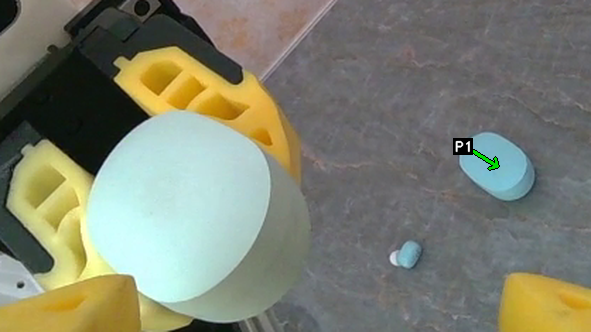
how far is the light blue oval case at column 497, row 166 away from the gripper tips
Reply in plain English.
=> Distance from the fingertips to the light blue oval case at column 497, row 166: 34.9 centimeters.
